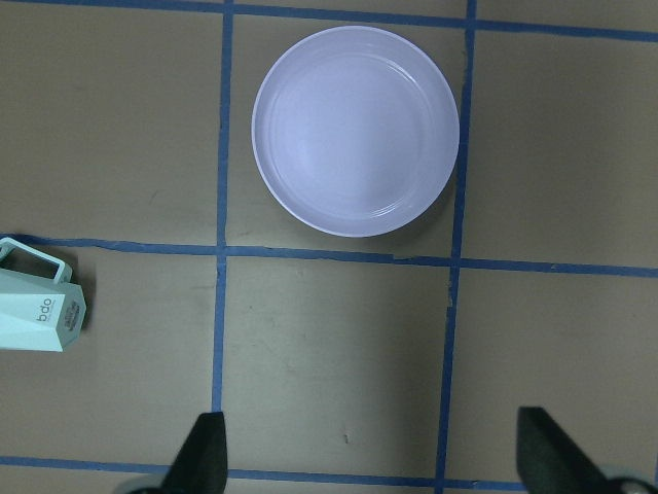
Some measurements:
Q1. Viewed in portrait after a clockwise quarter-turn, does the cup lie toward the bottom or top?
[a] bottom
[b] top
A1. b

Q2. Which side of the cup do I put my fingers on to slide it farther from the gripper, left or right, in the camera view?
[a] right
[b] left
A2. a

